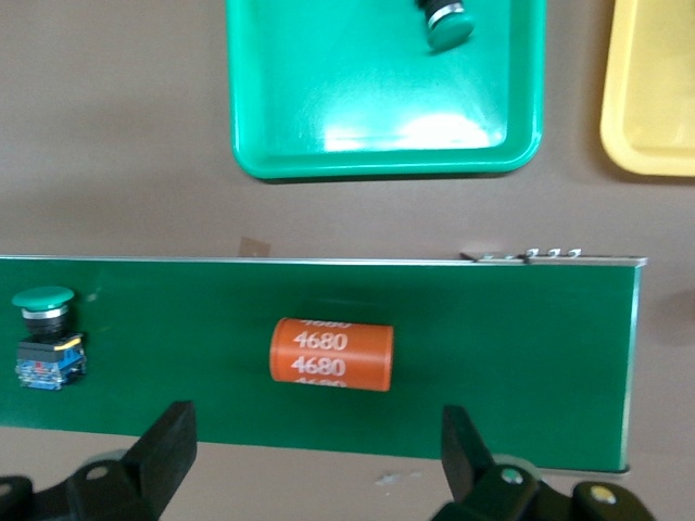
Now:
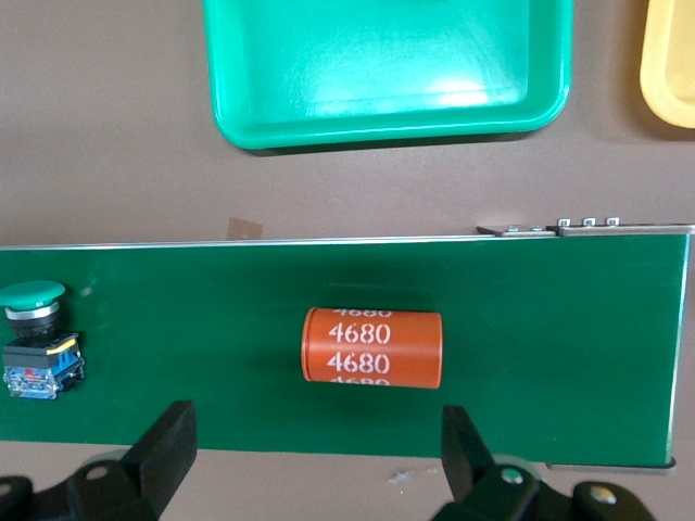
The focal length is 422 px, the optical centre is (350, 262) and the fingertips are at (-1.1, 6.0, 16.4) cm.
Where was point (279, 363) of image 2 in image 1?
[257, 365]
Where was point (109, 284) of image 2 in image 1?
[112, 292]
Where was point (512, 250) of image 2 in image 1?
[483, 274]
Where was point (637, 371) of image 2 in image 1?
[594, 385]
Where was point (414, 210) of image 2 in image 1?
[405, 236]
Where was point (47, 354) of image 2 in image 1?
[54, 350]
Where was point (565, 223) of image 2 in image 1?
[532, 252]
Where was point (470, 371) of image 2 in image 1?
[437, 377]
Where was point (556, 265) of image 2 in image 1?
[522, 289]
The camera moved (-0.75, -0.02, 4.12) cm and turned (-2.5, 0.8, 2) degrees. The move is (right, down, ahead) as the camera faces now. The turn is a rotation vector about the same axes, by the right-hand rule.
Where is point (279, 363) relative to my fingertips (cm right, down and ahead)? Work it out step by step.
In image 1: (257, 365)
Lens distortion: too large to triangulate
Depth ≈ 28.5 cm
Right of the camera = (x - centre x) * depth / focal length = (279 - 350) * 28.5 / 422 = -4.8 cm
Down from the camera = (y - centre y) * depth / focal length = (363 - 262) * 28.5 / 422 = 6.8 cm
From the fingertips = (right, down, depth) - fingertips = (-4.8, 6.8, 28.5) - (-1.1, 6.0, 16.4) = (-3.7, 0.8, 12.1) cm
Between the fingers? no
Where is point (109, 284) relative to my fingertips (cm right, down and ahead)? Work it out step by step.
In image 1: (112, 292)
Lens distortion: too large to triangulate
Depth ≈ 29.0 cm
Right of the camera ≈ -16.8 cm
Down from the camera ≈ 1.6 cm
From the fingertips = (right, down, depth) - fingertips = (-16.8, 1.6, 29.0) - (-1.1, 6.0, 16.4) = (-15.7, -4.4, 12.6) cm
Between the fingers? no
